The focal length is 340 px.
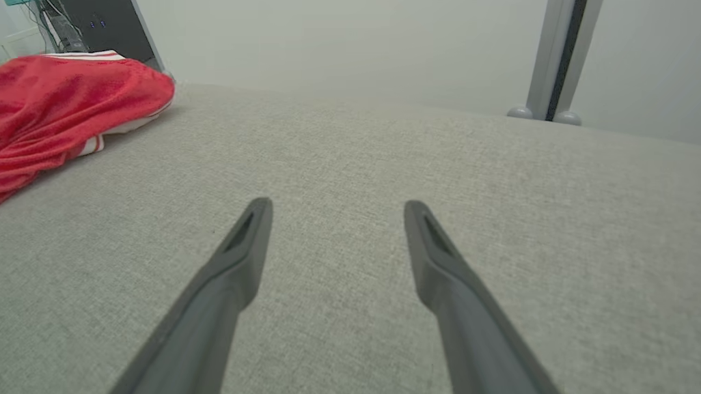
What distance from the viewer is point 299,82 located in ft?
2.497

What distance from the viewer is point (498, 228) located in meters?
0.189

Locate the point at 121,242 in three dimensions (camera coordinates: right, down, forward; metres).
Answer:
(-0.151, 0.030, 0.215)

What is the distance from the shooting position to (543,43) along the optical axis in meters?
0.492

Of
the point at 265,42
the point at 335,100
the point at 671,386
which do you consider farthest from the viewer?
the point at 265,42

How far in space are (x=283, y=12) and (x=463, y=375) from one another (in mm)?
754

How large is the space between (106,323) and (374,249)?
14.7cm

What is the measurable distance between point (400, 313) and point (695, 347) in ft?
0.386

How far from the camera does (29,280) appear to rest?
201mm

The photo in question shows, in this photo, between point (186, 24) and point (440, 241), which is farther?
point (186, 24)

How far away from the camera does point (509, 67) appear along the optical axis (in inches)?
21.00

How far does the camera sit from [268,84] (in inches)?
31.95

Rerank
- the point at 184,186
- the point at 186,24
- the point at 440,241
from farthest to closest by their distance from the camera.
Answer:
the point at 186,24 > the point at 184,186 > the point at 440,241

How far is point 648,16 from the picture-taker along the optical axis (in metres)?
0.416

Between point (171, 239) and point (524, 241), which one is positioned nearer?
point (524, 241)

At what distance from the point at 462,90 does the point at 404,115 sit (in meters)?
0.316

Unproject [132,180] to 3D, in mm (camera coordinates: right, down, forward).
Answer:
(-182, -14, 273)

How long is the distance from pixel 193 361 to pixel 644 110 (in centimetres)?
64.1

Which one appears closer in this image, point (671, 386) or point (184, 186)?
point (671, 386)

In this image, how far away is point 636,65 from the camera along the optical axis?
1.490 ft

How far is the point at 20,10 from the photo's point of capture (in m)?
2.113

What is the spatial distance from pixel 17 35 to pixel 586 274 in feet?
11.133

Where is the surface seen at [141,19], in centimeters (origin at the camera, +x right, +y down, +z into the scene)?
(-58.1, -49.5, 89.2)
